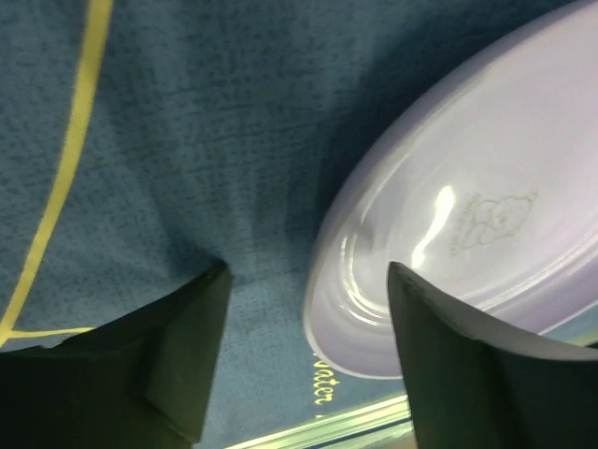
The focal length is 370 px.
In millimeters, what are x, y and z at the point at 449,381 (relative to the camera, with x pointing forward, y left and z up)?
(81, -33, -35)

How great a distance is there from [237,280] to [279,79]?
3.23 inches

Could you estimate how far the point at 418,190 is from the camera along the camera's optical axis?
0.139 m

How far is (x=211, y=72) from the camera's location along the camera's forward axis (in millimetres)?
89

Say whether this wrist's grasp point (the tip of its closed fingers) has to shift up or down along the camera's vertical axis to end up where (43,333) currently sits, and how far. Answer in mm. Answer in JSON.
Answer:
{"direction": "down", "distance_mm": 21}

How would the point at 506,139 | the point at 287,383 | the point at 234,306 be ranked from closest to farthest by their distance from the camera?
1. the point at 506,139
2. the point at 234,306
3. the point at 287,383

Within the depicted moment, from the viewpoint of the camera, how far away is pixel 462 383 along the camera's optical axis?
0.075 metres

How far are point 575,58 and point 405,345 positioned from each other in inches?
4.13

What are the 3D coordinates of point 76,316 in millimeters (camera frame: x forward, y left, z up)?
(134, 85, -34)

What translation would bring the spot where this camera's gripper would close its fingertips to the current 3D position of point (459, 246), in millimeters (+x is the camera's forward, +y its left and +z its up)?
(27, -74, 9)

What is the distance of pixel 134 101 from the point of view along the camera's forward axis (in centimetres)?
8.8

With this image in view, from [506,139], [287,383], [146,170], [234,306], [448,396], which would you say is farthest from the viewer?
[287,383]

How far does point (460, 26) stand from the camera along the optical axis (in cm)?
9.9

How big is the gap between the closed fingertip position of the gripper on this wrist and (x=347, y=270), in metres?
0.017

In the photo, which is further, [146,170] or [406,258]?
[406,258]

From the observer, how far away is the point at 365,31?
0.092m

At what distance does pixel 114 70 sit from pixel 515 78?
111 millimetres

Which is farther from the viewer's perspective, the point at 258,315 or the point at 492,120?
the point at 258,315

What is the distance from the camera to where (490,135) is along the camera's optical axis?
4.98 inches

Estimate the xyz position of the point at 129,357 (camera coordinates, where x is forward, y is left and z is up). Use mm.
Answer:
(68, 33, -25)

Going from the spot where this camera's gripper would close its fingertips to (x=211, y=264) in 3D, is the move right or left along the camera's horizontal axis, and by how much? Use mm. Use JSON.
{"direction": "left", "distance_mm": 35}

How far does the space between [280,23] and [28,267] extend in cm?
10.4

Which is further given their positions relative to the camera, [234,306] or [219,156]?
[234,306]

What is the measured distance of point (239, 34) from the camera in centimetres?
8.5

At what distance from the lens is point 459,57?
10.5 centimetres

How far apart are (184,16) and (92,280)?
3.60 inches

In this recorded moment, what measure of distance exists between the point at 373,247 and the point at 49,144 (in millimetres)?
117
